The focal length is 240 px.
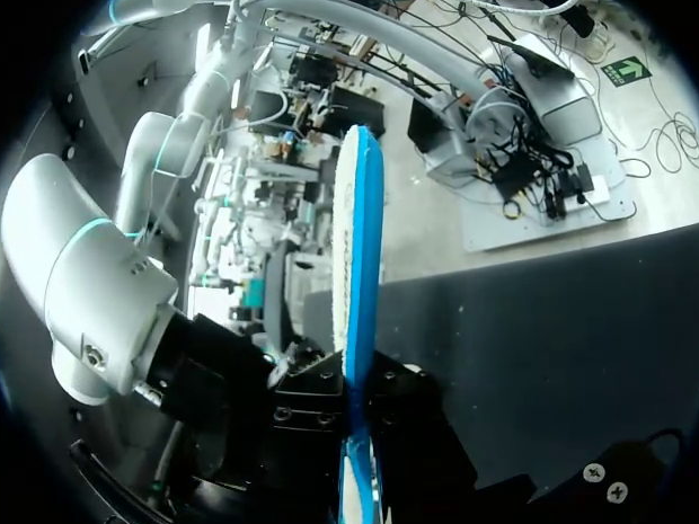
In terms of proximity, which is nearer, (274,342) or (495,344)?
(495,344)

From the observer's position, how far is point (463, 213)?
1.012m

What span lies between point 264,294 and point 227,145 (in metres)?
5.090

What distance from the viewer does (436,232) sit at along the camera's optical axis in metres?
1.279

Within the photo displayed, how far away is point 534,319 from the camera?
15.8 centimetres

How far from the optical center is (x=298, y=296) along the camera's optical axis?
1.460 m

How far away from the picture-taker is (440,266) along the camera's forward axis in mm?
1225

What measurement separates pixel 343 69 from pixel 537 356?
15.617 ft

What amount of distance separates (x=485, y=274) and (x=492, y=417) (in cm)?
15.3

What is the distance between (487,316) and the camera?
0.680ft

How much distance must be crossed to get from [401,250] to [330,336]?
109.0 centimetres

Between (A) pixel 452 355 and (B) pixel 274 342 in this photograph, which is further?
(B) pixel 274 342

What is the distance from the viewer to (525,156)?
0.670m

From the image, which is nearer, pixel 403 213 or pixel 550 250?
pixel 550 250

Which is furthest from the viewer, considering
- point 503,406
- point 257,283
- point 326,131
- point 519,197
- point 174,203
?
point 174,203

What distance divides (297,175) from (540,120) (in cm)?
205.7

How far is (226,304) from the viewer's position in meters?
5.319

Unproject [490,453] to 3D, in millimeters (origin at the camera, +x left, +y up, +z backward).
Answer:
(-145, -200, -153)

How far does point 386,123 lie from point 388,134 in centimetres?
18.2

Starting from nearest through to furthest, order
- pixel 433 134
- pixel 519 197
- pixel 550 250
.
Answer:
1. pixel 550 250
2. pixel 519 197
3. pixel 433 134

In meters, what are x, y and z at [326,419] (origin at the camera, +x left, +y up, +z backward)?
(0.009, -0.056, -0.072)

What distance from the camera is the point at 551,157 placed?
0.574 metres

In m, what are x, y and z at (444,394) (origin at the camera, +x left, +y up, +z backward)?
(-0.112, -0.159, -0.236)
